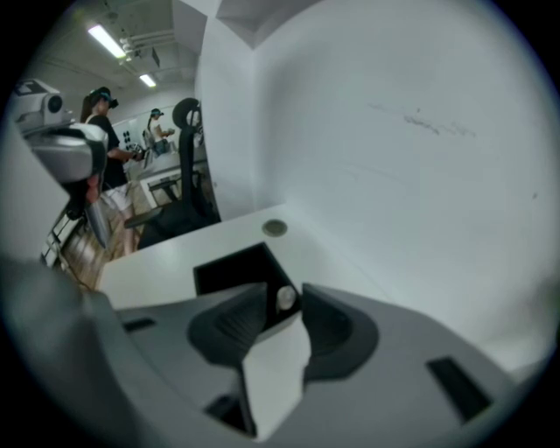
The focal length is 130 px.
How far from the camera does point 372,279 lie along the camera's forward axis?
0.786 feet

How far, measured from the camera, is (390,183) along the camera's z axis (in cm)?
16.4

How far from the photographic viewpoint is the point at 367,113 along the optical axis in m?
0.151

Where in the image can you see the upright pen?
[286,299]

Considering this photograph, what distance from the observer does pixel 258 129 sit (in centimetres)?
45.1

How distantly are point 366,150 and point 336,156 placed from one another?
0.062m

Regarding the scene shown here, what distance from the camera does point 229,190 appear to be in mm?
614

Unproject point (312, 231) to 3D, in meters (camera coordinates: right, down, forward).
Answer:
(0.080, 0.030, 0.358)

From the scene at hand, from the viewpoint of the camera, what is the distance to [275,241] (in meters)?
0.323

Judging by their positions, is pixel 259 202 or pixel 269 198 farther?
pixel 259 202

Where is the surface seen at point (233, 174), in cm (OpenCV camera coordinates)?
(-23.8, -21.6, 57.8)

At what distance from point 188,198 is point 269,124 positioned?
1.907 ft

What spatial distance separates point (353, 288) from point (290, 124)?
42.0 centimetres

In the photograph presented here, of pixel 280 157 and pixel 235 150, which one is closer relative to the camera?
pixel 280 157

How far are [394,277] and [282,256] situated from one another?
0.768ft

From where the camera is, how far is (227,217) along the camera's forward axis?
697 mm

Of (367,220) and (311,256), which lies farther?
(311,256)

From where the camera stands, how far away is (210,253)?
285mm
